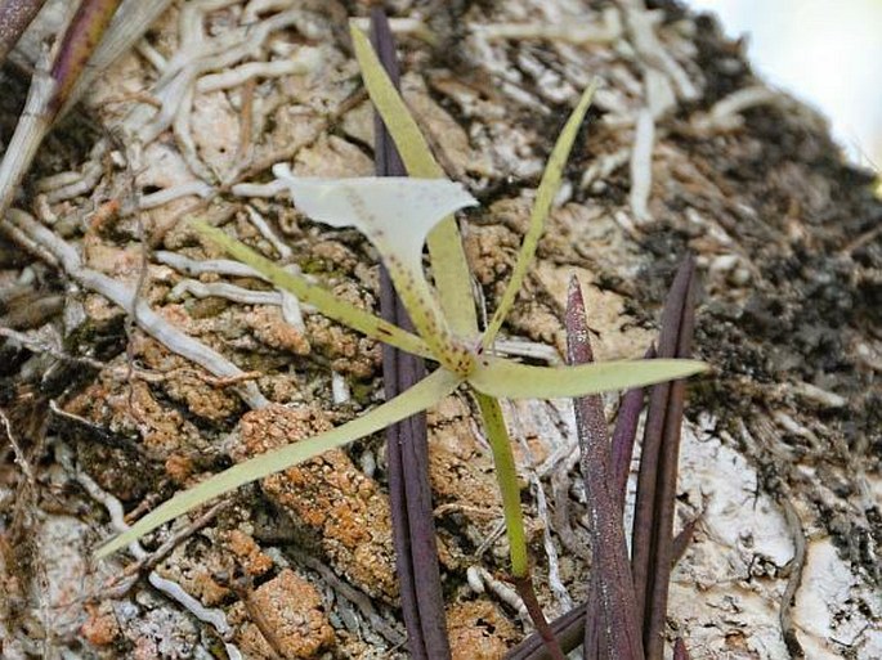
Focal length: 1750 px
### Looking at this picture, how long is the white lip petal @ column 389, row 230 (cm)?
4.3 cm

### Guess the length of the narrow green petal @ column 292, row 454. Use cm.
6.7 cm

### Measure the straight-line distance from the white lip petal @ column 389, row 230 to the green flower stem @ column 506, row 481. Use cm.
5.0 cm

